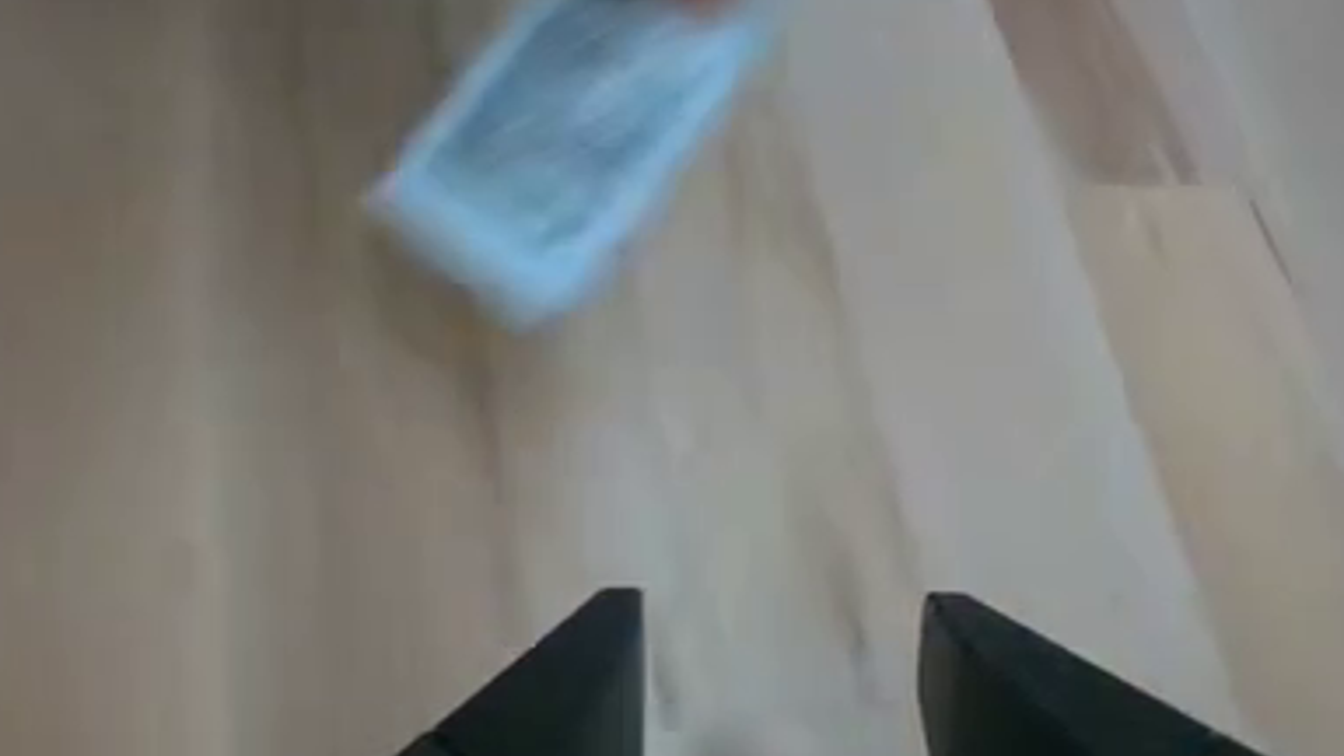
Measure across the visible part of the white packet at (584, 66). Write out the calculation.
Real size ≈ 2.5 cm
Endpoints: (519, 15), (692, 151)
Size in pixels = √((692 − 519)² + (151 − 15)²) = 220 px
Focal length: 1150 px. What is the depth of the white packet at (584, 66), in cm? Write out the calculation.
Depth = focal length × real size / size in pixels = 1150 × 2.5 / 220 = 13.1 cm
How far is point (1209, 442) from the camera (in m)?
0.176
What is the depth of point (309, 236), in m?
0.153
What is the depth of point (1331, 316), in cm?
19.3
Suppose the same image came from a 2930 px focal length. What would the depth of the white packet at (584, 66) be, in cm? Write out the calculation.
Depth = focal length × real size / size in pixels = 2930 × 2.5 / 220 = 33.3 cm
